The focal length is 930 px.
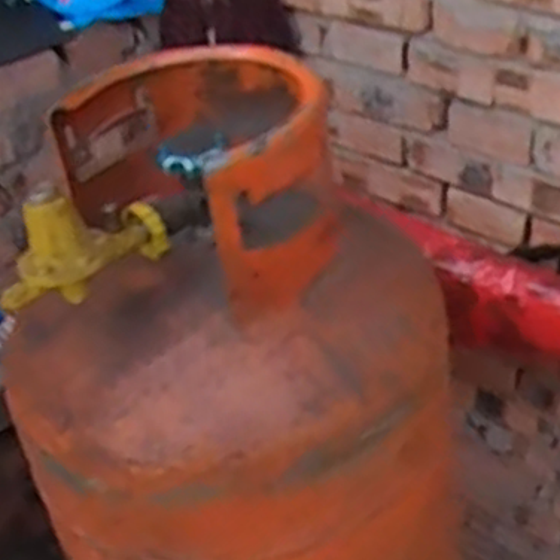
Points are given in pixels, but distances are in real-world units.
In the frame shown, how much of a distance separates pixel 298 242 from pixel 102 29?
0.597 m

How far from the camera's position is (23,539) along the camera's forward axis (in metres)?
1.393

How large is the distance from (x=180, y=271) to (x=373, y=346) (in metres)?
0.173

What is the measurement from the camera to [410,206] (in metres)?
1.224

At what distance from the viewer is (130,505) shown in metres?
0.751

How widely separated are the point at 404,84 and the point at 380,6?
99 mm

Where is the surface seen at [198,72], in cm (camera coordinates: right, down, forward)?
(-7.5, -19.2, 85.5)

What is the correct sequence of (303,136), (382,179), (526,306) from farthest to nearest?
(382,179), (526,306), (303,136)

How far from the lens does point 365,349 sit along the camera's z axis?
0.751 meters

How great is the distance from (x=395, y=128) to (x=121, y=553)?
61.7 cm

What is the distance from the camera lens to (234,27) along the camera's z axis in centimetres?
117.2

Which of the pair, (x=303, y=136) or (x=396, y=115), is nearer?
(x=303, y=136)

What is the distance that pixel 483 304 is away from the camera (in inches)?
43.01

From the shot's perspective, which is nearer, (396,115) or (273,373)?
(273,373)

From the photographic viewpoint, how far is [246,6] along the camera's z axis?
1.164 metres

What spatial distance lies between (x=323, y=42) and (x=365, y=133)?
12.9 cm

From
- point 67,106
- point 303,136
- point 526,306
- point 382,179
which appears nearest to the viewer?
point 303,136

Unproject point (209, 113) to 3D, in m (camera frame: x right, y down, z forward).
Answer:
(-0.066, -0.156, 0.870)

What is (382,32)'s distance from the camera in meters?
1.095

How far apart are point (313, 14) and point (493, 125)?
29.0cm

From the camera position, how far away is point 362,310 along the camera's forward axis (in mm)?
767

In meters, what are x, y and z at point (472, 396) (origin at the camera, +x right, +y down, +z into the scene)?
(0.277, 0.167, 1.345)
